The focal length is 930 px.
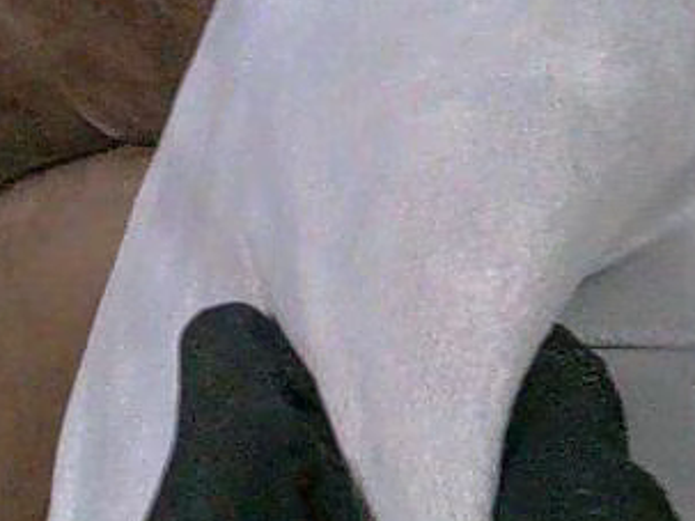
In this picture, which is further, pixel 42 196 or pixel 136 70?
pixel 42 196

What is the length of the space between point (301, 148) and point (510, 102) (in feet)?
0.071

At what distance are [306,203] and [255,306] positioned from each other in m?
0.010

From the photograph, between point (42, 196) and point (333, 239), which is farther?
point (42, 196)

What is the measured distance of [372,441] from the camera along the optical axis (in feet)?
0.212

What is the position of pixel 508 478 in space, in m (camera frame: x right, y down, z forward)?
(0.011, 0.015, 0.064)

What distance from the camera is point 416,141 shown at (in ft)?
0.240

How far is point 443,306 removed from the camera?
0.215 ft

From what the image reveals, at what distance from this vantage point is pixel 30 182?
2.003 feet

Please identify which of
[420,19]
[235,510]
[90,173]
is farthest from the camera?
[90,173]

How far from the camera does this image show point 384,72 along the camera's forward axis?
8.2 cm

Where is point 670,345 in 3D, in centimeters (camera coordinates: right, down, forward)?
(4.3, 1.2, 12.7)

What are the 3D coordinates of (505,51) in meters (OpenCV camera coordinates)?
(0.013, -0.017, 0.078)

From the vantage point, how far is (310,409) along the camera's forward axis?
6.7cm

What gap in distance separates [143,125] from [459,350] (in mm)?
499

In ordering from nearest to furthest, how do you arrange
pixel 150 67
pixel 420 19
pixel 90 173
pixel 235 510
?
pixel 235 510 → pixel 420 19 → pixel 150 67 → pixel 90 173

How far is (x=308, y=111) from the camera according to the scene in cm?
9.0

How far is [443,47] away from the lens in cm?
8.0

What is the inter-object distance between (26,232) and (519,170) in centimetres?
56.9

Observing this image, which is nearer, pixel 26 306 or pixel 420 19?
pixel 420 19

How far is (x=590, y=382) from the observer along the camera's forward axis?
6.9cm
